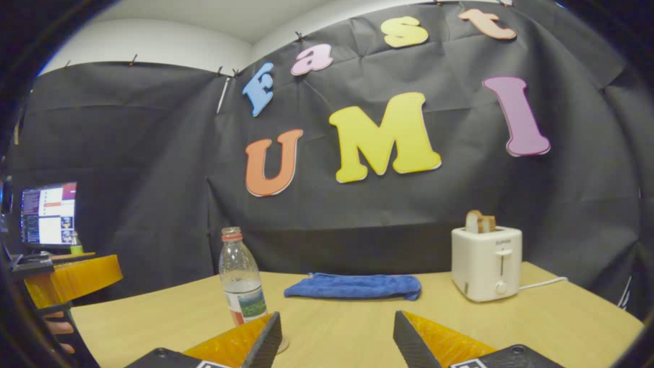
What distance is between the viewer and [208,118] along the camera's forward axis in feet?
4.42

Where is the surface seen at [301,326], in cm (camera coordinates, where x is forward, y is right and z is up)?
(35.7, -5.4, -30.6)

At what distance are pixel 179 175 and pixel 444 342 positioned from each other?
4.581ft

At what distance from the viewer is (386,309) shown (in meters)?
0.41

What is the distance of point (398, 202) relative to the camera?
0.67 metres

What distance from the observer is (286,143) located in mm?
981

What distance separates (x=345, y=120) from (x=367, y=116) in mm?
87

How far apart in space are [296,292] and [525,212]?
27.60 inches

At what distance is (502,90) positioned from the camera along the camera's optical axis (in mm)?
491

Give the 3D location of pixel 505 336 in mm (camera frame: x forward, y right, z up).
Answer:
(188, 274, -251)

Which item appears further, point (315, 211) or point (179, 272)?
point (179, 272)

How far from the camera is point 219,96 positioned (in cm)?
143.5

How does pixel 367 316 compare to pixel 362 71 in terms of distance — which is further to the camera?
pixel 362 71

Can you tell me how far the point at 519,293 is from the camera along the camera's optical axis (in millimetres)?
312

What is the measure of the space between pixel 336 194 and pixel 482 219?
1.585 feet

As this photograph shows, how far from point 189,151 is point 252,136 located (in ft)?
1.48

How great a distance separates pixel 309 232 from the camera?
813mm

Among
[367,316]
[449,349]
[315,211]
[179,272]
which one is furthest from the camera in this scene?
[179,272]

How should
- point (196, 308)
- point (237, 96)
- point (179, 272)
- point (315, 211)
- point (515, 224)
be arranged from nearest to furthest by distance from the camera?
point (196, 308)
point (515, 224)
point (315, 211)
point (179, 272)
point (237, 96)

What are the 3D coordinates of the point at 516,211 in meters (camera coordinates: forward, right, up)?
(0.483, 0.538, -0.064)

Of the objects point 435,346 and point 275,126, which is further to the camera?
point 275,126

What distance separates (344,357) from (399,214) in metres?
0.50

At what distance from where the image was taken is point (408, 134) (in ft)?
2.27
